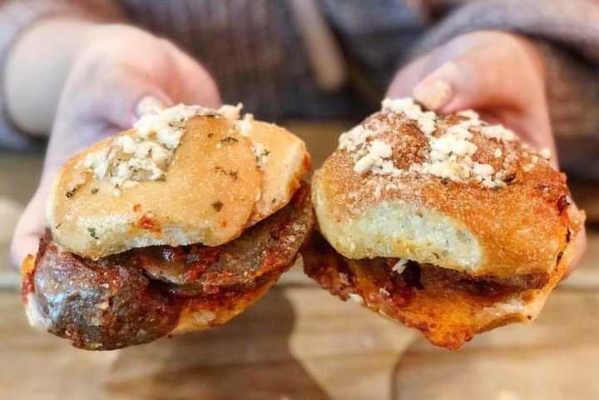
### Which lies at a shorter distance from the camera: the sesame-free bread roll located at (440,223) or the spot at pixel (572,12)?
The sesame-free bread roll located at (440,223).

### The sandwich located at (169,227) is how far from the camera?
340 millimeters.

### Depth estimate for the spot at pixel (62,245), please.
349 millimeters.

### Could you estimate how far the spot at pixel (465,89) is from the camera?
425 millimeters.

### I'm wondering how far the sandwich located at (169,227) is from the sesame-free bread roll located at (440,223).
85 millimeters.

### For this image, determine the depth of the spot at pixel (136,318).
357 millimeters.

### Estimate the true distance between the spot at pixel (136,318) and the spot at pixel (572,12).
261 millimeters.

